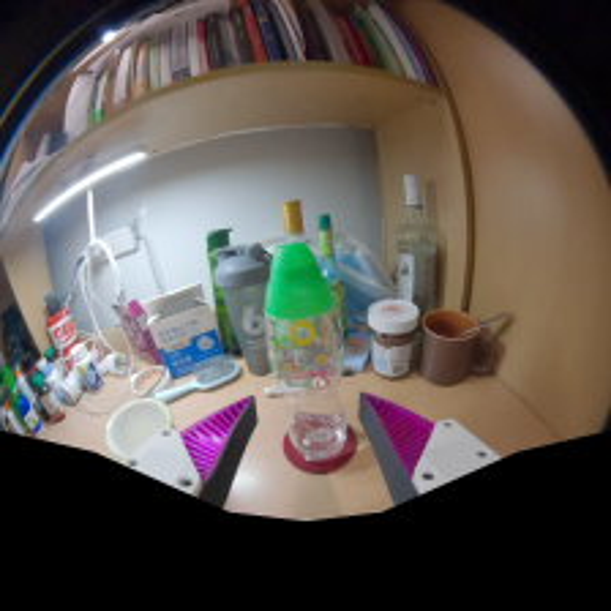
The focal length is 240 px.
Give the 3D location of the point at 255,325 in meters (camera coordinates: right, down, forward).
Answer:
(-0.078, 0.033, 0.361)

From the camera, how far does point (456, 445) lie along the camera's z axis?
7.1 centimetres

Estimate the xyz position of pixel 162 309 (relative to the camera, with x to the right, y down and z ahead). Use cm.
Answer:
(-25.9, 0.9, 37.6)

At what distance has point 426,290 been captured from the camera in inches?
15.39

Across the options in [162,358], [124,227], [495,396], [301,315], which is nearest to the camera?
[301,315]

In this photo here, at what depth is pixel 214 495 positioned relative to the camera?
6.7 cm

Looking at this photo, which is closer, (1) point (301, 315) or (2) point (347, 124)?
(1) point (301, 315)

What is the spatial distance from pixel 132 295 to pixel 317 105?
67.3 centimetres

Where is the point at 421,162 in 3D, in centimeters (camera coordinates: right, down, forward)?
(21.6, -26.5, 34.7)

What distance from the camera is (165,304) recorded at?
14.77 inches

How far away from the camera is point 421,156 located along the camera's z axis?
13.36 inches

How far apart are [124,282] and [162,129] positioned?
477mm

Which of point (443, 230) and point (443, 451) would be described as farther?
point (443, 230)

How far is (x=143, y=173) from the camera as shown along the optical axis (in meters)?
0.450

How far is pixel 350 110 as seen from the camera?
0.333 meters

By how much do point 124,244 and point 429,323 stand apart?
747mm

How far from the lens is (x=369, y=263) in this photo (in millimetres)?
415

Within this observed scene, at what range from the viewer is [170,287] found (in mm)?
590

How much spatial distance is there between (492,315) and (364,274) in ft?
0.809

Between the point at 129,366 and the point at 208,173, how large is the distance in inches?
19.99

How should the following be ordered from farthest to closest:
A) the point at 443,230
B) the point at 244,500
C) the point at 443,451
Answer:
the point at 443,230, the point at 244,500, the point at 443,451

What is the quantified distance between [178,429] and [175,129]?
484 millimetres

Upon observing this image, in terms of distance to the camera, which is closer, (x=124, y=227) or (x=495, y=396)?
(x=495, y=396)
